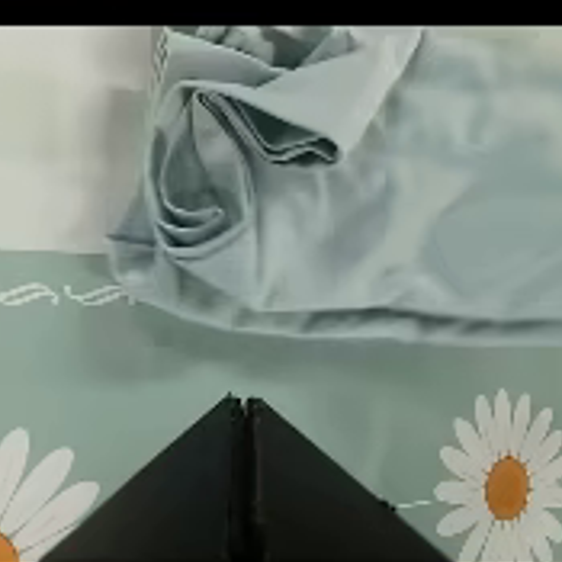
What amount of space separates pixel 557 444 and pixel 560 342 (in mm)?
65

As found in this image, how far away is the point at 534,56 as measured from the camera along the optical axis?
0.48 meters

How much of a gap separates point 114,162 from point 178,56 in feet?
0.18

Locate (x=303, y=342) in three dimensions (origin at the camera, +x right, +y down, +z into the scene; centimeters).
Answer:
(1.2, 3.1, 39.6)

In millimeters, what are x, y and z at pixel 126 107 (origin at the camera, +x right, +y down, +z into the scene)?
(-70, -79, 351)

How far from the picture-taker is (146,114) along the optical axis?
1.167 ft

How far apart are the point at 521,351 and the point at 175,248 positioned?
247 millimetres

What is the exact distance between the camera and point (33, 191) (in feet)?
1.07

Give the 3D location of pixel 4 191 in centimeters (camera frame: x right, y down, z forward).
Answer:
(-11.5, -3.8, 32.0)

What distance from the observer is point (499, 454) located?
1.524ft

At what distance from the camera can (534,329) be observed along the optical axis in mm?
484

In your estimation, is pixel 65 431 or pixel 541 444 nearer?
pixel 65 431

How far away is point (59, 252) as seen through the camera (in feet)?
1.09

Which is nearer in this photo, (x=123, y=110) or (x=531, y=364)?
(x=123, y=110)

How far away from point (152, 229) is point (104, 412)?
3.30 inches

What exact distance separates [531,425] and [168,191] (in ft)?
0.92

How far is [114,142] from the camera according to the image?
0.35 meters

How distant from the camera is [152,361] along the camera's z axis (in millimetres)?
351

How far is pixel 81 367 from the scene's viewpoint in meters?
0.33

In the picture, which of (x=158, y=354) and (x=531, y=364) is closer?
(x=158, y=354)

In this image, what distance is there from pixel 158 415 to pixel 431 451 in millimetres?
169
